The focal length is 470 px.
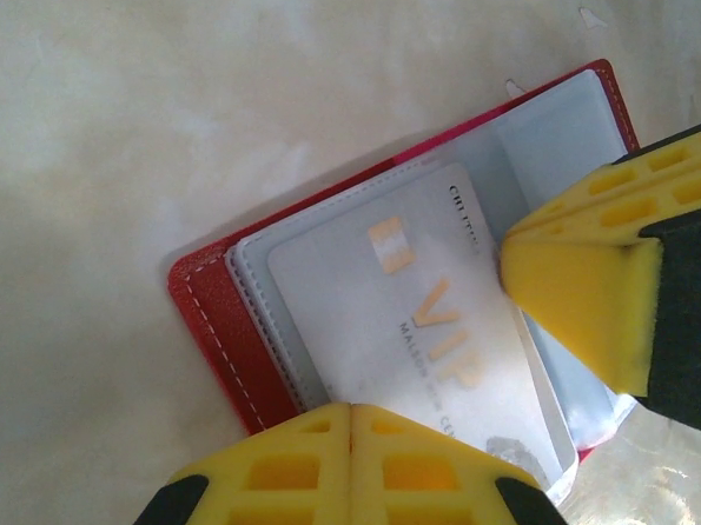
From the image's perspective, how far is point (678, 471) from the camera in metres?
0.18

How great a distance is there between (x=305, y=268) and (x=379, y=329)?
2.1 centimetres

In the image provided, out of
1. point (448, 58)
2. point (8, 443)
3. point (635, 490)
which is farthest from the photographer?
point (635, 490)

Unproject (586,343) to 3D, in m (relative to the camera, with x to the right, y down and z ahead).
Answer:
(0.049, 0.017, 0.096)

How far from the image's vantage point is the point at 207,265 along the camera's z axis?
0.291 ft

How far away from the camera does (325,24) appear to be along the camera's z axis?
10.5cm

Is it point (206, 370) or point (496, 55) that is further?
point (496, 55)

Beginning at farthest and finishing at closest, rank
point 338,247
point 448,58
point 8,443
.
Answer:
1. point 448,58
2. point 338,247
3. point 8,443

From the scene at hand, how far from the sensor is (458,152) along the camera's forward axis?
120mm

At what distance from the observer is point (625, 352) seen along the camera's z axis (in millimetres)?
88

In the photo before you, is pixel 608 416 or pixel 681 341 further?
pixel 608 416

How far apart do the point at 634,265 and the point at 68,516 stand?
0.10m

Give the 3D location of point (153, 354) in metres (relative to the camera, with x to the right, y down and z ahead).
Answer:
(-0.036, 0.017, 0.084)

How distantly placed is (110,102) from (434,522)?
0.278ft

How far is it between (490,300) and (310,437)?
0.06 meters

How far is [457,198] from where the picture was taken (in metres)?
0.12

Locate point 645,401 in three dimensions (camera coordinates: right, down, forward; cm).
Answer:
(5.8, 2.7, 9.0)

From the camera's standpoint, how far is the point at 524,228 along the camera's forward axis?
113 millimetres

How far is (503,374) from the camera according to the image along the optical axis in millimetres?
117

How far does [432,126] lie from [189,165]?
64 millimetres

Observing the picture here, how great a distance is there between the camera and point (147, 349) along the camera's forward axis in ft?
0.27

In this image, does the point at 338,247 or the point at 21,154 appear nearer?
the point at 21,154

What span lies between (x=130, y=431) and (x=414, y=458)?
0.05 meters
